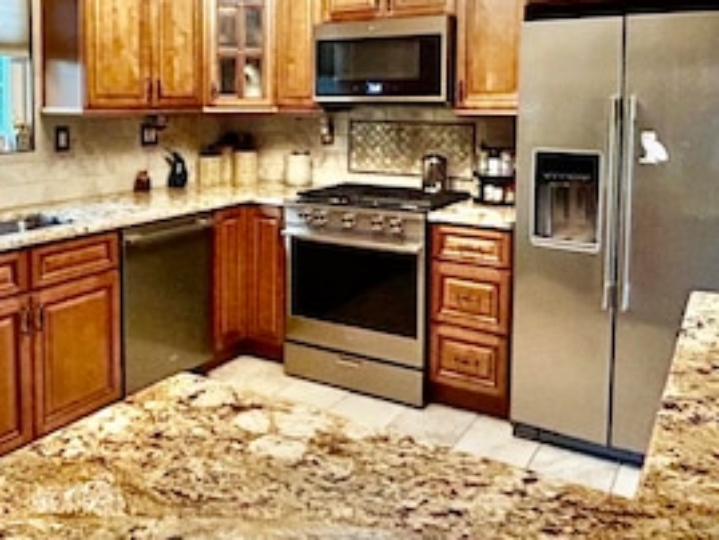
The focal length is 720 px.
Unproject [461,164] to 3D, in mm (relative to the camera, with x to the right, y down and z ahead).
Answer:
(528, -594, 3847)

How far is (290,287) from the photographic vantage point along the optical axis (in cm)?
370

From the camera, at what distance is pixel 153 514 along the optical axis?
3.13ft

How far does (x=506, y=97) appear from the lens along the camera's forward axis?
130 inches

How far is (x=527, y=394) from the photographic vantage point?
3.22m

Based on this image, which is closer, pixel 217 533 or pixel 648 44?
pixel 217 533

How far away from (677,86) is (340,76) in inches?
62.4

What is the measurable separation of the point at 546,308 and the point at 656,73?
103cm

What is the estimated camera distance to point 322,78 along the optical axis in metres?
3.61

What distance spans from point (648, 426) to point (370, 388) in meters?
1.23

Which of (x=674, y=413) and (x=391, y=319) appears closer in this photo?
(x=674, y=413)

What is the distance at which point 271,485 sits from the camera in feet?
3.40

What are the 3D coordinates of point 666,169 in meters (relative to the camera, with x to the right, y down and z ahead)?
(1.12, -0.40, 2.73)

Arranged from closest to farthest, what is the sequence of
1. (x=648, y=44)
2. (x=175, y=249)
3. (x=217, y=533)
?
(x=217, y=533), (x=648, y=44), (x=175, y=249)

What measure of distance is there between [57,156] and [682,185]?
2.78 m

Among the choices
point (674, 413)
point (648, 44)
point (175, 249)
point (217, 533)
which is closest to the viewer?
point (217, 533)

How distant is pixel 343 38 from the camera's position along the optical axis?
11.5 feet

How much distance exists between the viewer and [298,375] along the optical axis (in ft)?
12.5

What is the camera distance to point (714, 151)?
8.69 feet

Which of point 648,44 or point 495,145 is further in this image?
point 495,145

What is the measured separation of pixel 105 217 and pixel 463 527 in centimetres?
253

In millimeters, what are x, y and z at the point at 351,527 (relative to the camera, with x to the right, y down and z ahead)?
(-16, 302, 951)

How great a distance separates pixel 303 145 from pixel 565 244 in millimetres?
1854
